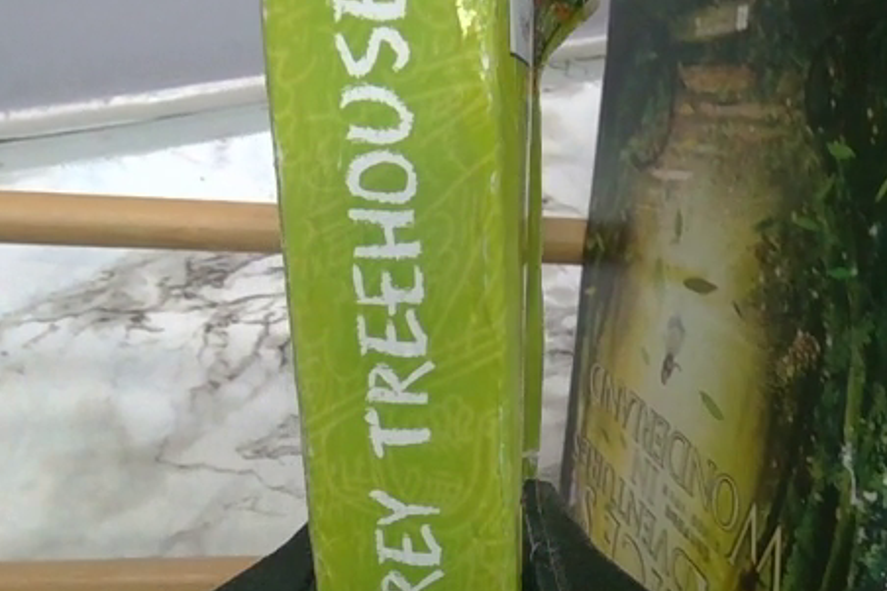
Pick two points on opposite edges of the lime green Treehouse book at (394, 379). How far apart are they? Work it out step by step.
Physical size ≈ 2.3 cm
Opposite edges: (297, 379), (524, 379)
Size in pixels = 524 - 297 = 227 px
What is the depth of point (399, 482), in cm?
8.7
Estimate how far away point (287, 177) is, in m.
0.080
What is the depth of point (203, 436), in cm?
34.7
